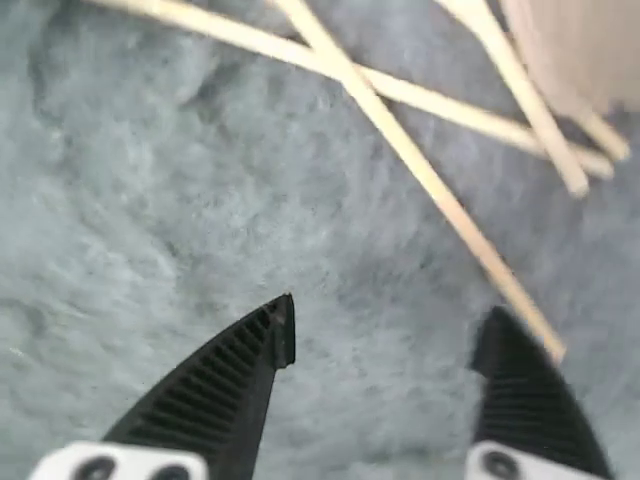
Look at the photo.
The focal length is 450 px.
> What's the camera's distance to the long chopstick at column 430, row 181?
The z-distance from the camera to the long chopstick at column 430, row 181 is 149 mm.
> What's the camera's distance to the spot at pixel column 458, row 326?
The z-distance from the camera to the spot at pixel column 458, row 326 is 170 mm.
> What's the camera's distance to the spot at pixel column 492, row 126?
The z-distance from the camera to the spot at pixel column 492, row 126 is 145 mm.
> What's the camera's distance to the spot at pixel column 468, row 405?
The z-distance from the camera to the spot at pixel column 468, row 405 is 184 mm.
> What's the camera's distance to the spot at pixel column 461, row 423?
The z-distance from the camera to the spot at pixel column 461, row 423 is 186 mm.
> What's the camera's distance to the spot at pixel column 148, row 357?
The z-distance from the camera to the spot at pixel column 148, row 357 is 162 mm.
